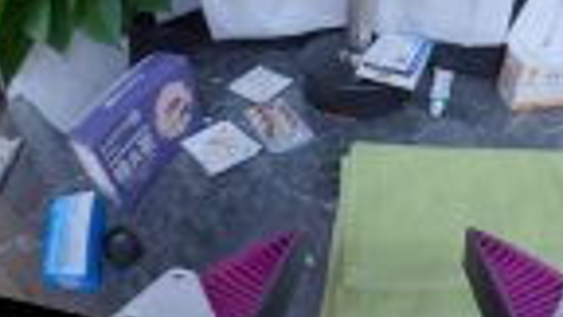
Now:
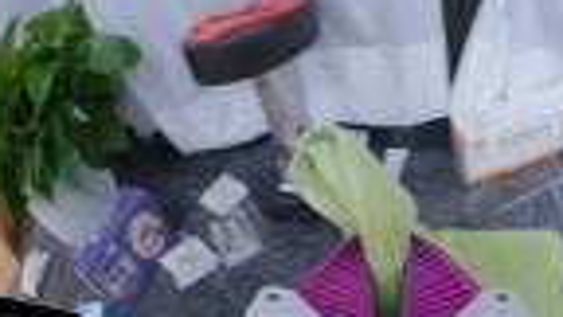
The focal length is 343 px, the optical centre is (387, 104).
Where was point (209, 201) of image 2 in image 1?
[241, 88]
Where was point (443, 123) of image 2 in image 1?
[499, 50]
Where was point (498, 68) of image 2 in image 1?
[549, 17]
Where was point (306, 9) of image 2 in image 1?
out of view
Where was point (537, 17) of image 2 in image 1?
out of view
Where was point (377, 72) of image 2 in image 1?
out of view
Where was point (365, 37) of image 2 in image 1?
out of view
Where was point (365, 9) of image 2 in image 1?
out of view
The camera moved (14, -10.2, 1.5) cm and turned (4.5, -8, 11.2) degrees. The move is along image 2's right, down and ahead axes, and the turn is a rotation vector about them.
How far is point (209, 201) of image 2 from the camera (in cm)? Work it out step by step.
In image 1: (241, 88)
Lens distortion: too large to triangulate
Depth by eye ≈ 47.4 cm
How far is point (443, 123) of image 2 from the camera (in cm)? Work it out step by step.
In image 1: (499, 50)
Lens distortion: small
Corrected for the turn = (499, 50) rotated by (-4.5, 8, -11.2) degrees = (542, 49)
Parallax in x = 542 - 443 = 99 px
Pixels from centre = 542 - 387 = 155 px
Depth = (focal length * move right - pixels from centre * move ahead) / parallax = (343 * 14 - 155 * 1.5) / 99 = (4802 - 232.5) / 99 = 4569.5 / 99 = 46.2 cm
